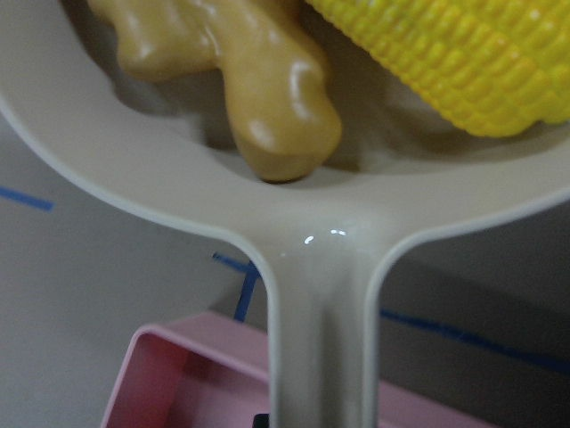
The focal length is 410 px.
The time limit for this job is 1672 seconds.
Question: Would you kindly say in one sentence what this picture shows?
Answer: It is a close view of a light-coloured dish with a handle that holds yellow corn and a tan, knobbly object, with a pink container and a grey surface with blue marks beneath it.

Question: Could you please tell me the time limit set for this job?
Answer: 1672 seconds

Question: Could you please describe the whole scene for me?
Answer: A pale, cream-coloured pan or similar shallow dish with a handle fills the upper part of the view, holding a yellow corn cob and a lumpy tan item that looks like ginger. Below it, part of a pink open container is visible on a grey surface marked with strips of blue tape or lines.

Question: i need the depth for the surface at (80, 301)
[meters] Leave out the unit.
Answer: 0.411

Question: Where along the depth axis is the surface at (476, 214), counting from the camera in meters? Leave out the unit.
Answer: 0.103

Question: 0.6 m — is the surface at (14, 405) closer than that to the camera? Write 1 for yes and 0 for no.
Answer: 1

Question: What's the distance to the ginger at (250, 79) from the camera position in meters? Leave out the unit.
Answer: 0.132

